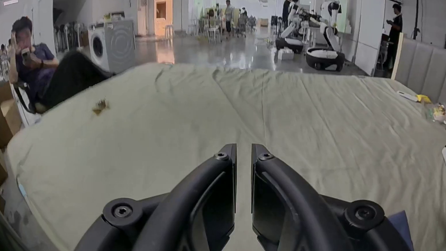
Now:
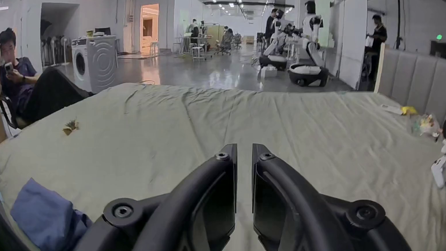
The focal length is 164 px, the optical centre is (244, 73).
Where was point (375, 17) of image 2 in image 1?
[395, 6]
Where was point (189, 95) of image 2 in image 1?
[217, 73]
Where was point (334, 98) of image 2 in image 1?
[355, 81]
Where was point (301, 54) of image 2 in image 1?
[317, 38]
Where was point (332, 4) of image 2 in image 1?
out of view
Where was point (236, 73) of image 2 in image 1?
[250, 56]
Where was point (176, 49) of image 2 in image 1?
[191, 30]
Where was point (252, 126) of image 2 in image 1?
[286, 102]
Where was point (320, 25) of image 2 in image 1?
[339, 11]
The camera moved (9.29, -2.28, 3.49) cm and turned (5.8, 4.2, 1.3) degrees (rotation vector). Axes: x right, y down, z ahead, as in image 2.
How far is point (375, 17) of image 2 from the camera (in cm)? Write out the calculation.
Same point in image 1: (395, 6)
Lens distortion: too large to triangulate
Depth: about 319.7 cm
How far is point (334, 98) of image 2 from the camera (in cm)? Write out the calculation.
Same point in image 1: (355, 81)
Lens distortion: too large to triangulate
Depth: about 93.2 cm
